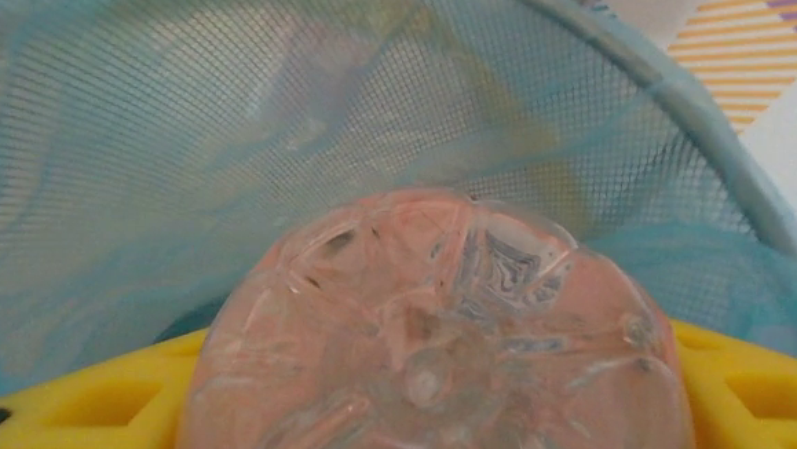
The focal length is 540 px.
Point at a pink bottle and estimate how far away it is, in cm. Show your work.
Position in the image: (426, 329)
Endpoints: (211, 331), (671, 331)
Apparent size = 671 - 211 = 460 px
Actual size ~ 5.9 cm
Depth = focal length * actual size / apparent size = 540 * 5.9 / 460 = 6.9 cm
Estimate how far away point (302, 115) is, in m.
0.273
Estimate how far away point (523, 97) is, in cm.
24.5
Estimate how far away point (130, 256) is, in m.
0.256
